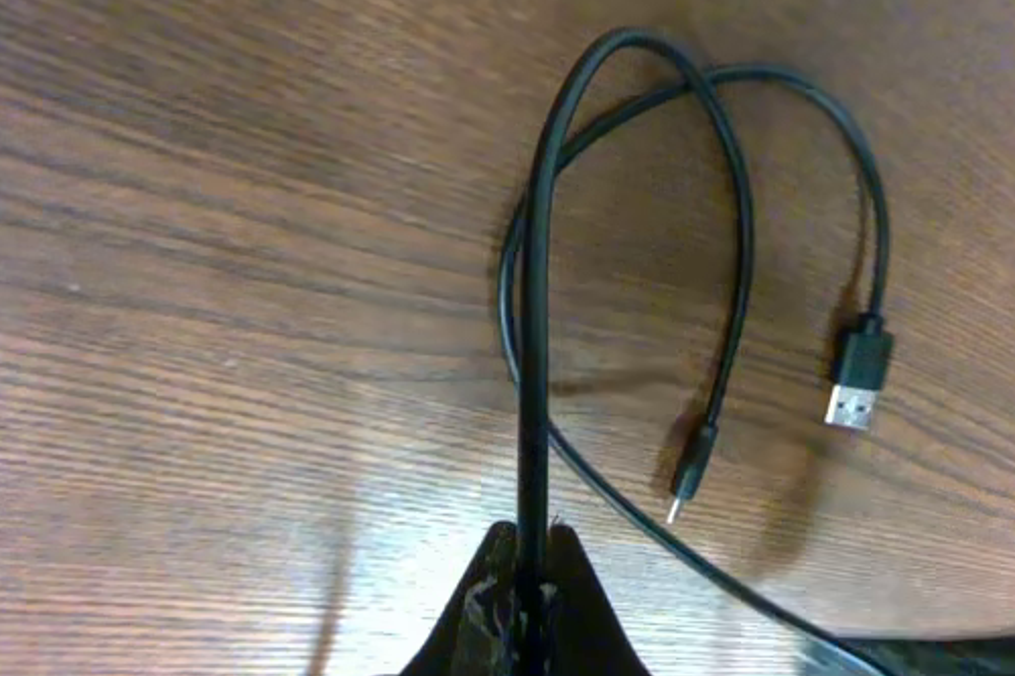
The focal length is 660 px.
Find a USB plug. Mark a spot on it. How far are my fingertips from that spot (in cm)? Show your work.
Where the fingertips would meet: at (541, 559), depth: about 9.5 cm
USB plug: at (861, 378), depth: about 19.8 cm
Ahead = object depth - fingertip depth = 19.8 - 9.5 = 10.3 cm
Right of the fingertips: about 9.5 cm
Down from the fingertips: about -1.8 cm
Distance = sqrt(ahead^2 + right^2 + down^2) = sqrt(10.3^2 + 9.5^2 + (-1.8)^2) = 14.1 cm
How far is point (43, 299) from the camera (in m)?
0.11
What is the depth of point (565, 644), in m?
0.06
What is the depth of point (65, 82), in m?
0.10
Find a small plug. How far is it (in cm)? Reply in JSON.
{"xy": [693, 463], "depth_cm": 18.3}
